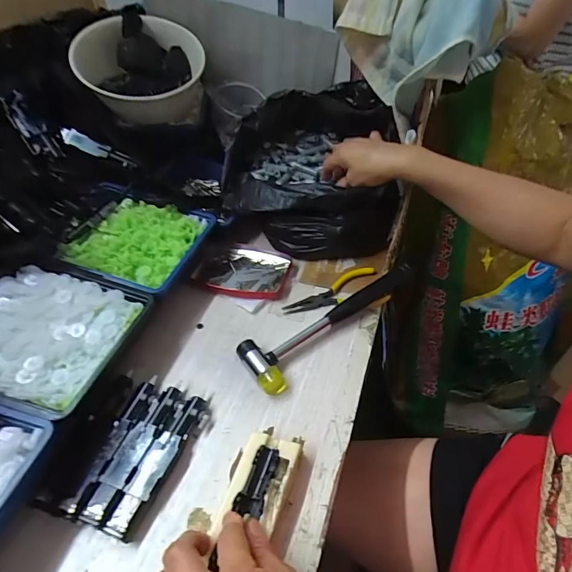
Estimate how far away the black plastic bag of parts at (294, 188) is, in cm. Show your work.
Edge pixels: (305, 90), (305, 261)
Real size across the line of sight: about 24.0 cm
Size in pixels = 261 - 90 = 171 px
Focal length: about 380 px
Distance = focal length * real size / size in pixels = 380 * 24.0 / 171 = 53.3 cm
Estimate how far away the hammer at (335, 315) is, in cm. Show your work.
Edge pixels: (239, 359), (412, 274)
Real size across the line of sight: about 21.8 cm
Size in pixels = sqrt((412 - 239)^2 + (359 - 274)^2) = 193 px
Distance = focal length * real size / size in pixels = 380 * 21.8 / 193 = 42.9 cm
